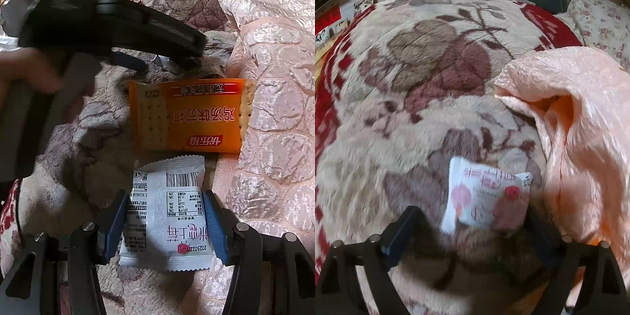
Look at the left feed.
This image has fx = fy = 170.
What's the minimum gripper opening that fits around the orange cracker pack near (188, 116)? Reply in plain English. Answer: Width-wise, the orange cracker pack near (188, 116) comes in at 55 mm.
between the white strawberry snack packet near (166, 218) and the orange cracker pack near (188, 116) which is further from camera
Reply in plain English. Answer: Depth comparison of the white strawberry snack packet near (166, 218) and the orange cracker pack near (188, 116): the farther is the orange cracker pack.
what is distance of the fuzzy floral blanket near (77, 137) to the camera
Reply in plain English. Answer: The distance between the camera and the fuzzy floral blanket near (77, 137) comes out to 186 mm.
